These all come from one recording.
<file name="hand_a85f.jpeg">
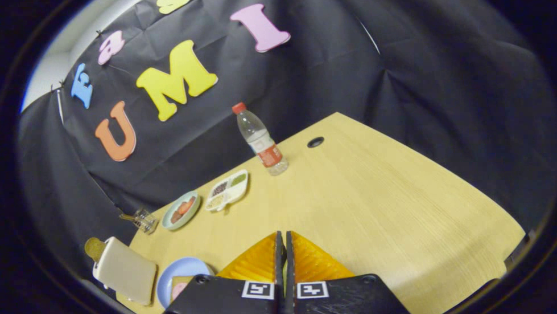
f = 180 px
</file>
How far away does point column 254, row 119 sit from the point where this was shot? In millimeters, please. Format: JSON {"result_mm": 445}
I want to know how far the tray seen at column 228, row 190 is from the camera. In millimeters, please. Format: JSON {"result_mm": 543}
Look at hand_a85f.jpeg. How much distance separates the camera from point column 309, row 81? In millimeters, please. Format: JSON {"result_mm": 749}
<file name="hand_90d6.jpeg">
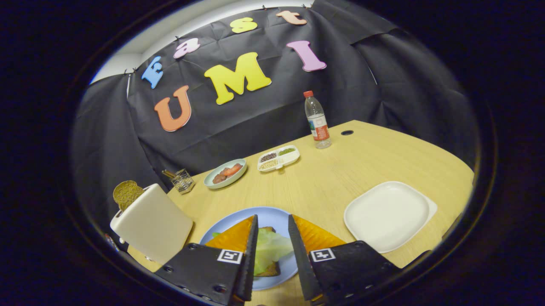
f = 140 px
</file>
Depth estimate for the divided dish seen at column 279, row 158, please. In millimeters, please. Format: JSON {"result_mm": 510}
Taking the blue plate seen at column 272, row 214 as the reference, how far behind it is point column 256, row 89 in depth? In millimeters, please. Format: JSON {"result_mm": 480}
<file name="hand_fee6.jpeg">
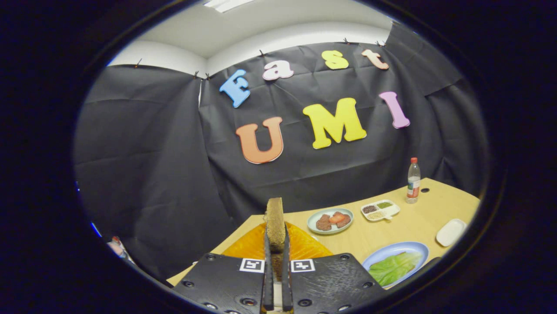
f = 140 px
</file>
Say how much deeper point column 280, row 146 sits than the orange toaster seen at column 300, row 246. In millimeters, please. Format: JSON {"result_mm": 794}
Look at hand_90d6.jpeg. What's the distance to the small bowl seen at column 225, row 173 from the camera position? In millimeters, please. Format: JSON {"result_mm": 542}
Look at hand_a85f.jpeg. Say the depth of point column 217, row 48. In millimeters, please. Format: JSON {"result_mm": 643}
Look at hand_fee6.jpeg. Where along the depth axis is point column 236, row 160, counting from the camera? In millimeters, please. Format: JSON {"result_mm": 914}
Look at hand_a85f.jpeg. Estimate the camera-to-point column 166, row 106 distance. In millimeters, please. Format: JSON {"result_mm": 717}
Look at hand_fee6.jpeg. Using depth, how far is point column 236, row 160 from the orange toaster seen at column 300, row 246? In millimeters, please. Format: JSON {"result_mm": 891}
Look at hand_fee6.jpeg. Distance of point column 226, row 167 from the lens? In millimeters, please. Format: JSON {"result_mm": 896}
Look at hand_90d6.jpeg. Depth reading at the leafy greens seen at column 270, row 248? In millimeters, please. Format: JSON {"result_mm": 145}
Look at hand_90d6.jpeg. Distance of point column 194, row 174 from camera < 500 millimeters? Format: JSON {"result": false}
